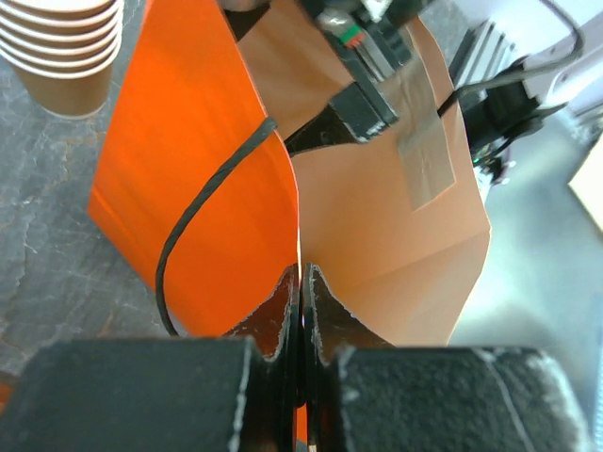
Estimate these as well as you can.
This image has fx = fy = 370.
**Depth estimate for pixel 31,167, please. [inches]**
I'd say 12.7 in.

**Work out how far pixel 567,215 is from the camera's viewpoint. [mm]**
Looks like 683 mm.

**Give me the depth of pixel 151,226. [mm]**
Roughly 249 mm.

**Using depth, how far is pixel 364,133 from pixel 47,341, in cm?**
That's roughly 31.1 cm.

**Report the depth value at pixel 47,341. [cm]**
About 29.8 cm.

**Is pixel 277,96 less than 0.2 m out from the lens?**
no

